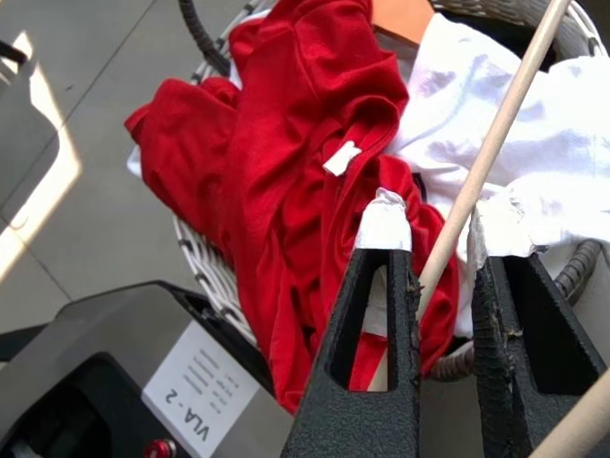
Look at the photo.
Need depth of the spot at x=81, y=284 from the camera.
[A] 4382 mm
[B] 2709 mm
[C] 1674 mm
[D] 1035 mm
[D] 1035 mm
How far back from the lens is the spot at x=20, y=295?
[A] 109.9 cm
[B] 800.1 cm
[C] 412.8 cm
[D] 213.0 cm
[A] 109.9 cm
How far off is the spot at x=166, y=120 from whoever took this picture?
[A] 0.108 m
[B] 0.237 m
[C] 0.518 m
[C] 0.518 m
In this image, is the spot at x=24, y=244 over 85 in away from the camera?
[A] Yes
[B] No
[B] No
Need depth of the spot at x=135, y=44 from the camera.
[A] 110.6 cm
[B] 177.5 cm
[A] 110.6 cm
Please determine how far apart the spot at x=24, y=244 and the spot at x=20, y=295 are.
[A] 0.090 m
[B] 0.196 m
[A] 0.090 m
